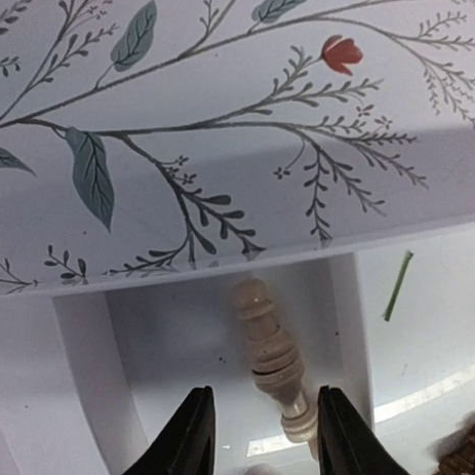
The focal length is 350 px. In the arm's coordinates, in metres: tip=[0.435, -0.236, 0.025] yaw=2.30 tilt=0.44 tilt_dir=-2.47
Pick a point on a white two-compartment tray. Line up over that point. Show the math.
White two-compartment tray: pixel (60, 385)
Where the gripper would land: (266, 394)
Gap right in the picture: about -0.081 m
Gap up in the picture: about -0.012 m, after correcting for the viewing angle (in raw pixels, the point is above the landing spot)
Picture right, in the arm's axes = (cos(yaw), sin(yaw)) = (cos(2.30), sin(2.30)) = (-0.666, 0.746)
Picture up, in the arm's axes = (-sin(yaw), cos(yaw)) = (-0.746, -0.666)
Move = gap right * picture right + gap up * picture up = -0.081 * (-0.666, 0.746) + (-0.012) * (-0.746, -0.666) = (0.063, -0.052) m
Goal = tip + move = (0.435, -0.236) + (0.063, -0.052) = (0.498, -0.288) m
Length of the move = sqrt(0.063^2 + (-0.052)^2) = 0.082 m
Lined up already (within 0.02 m)? 0.082 >= 0.02, so no
